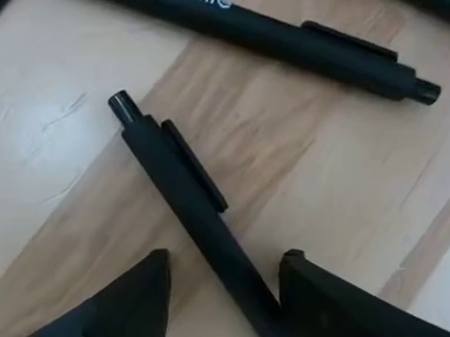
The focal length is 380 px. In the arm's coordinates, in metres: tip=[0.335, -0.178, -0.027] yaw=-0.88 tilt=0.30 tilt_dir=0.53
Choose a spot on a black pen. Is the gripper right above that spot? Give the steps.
Black pen: at (185, 193)
Spot straight below the gripper: (224, 270)
Offset right in the image ≈ -0.012 m
Offset up in the image ≈ 0.023 m
Image right, in the arm's axes = (cos(yaw), sin(yaw)) = (cos(-0.88), sin(-0.88)) = (0.637, -0.771)
Image up, in the arm's axes = (-sin(yaw), cos(yaw)) = (0.771, 0.637)
Move = offset right × image right + offset up × image up = -0.012 × (0.637, -0.771) + 0.023 × (0.771, 0.637) = (0.010, 0.024) m
Target = tip + move = (0.335, -0.178) + (0.010, 0.024) = (0.345, -0.154) m
Length of the move = √(0.010² + 0.024²) = 0.026 m
Lined up (within 0.02 m)? 0.026 ≥ 0.02, so no
